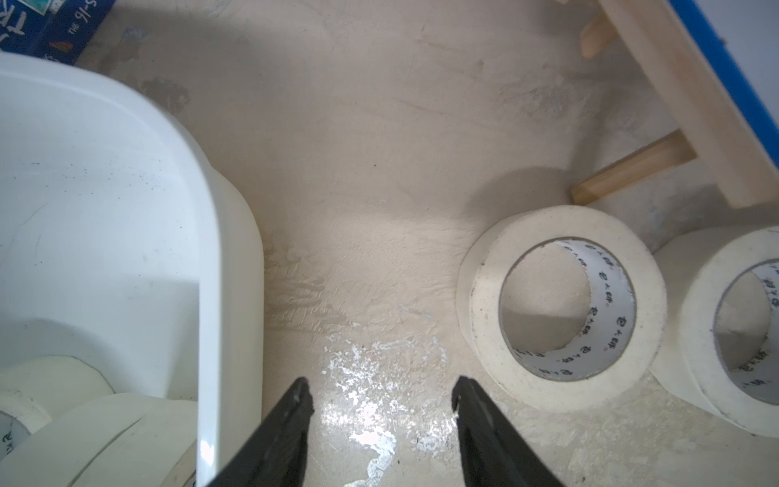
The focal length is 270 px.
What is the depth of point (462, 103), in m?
0.200
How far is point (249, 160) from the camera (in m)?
0.207
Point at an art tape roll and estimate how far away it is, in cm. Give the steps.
Pixel: (572, 378)
Endpoints: (480, 361), (647, 249)
Size in pixels = √((647 - 480)² + (361 - 249)²) = 201 px
Physical size ≈ 11.6 cm
Depth = focal length · physical size / size in pixels = 270 · 11.6 / 201 = 15.6 cm
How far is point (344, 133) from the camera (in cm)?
20.4
